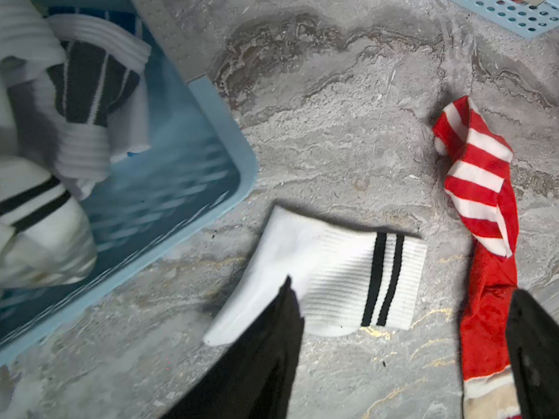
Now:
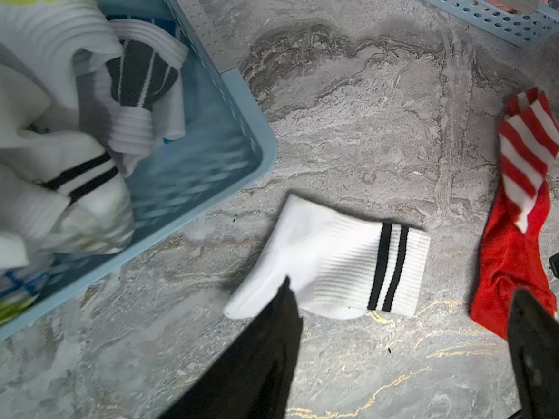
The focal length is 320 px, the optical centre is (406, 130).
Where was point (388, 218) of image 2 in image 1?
[382, 226]
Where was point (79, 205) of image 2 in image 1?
[25, 236]
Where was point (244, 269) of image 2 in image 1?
[226, 289]
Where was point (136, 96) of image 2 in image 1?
[86, 110]
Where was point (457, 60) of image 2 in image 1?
[456, 52]
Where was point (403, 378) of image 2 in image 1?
[398, 391]
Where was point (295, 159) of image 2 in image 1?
[281, 166]
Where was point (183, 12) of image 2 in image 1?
[139, 8]
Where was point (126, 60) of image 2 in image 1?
[71, 67]
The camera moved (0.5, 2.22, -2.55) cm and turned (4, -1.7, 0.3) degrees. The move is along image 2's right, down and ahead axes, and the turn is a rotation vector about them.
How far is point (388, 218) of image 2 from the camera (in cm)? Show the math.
Same point in image 1: (382, 226)
Lens distortion: small
With the camera's turn undone = (382, 226) rotated by (-4, 1.7, -0.3) degrees = (392, 251)
Disparity in y = 251 - 218 = 33 px
Pixels from centre = 251 - 130 = 121 px
Depth = (focal length · move down - pixels from centre · move ahead) / disparity = (320 · 2.22 - 121 · (-2.55)) / 33 = (710.4 - (-308.55)) / 33 = 1018.95 / 33 = 30.9 cm
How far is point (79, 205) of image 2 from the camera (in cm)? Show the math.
Same point in image 1: (25, 236)
Lens distortion: small
With the camera's turn undone = (25, 236) rotated by (-4, 1.7, -0.3) degrees = (38, 259)
Disparity in y = 259 - 205 = 54 px
Pixels from centre = 259 - 130 = 129 px
Depth = (focal length · move down - pixels from centre · move ahead) / disparity = (320 · 2.22 - 129 · (-2.55)) / 54 = (710.4 - (-328.95)) / 54 = 1039.35 / 54 = 19.2 cm
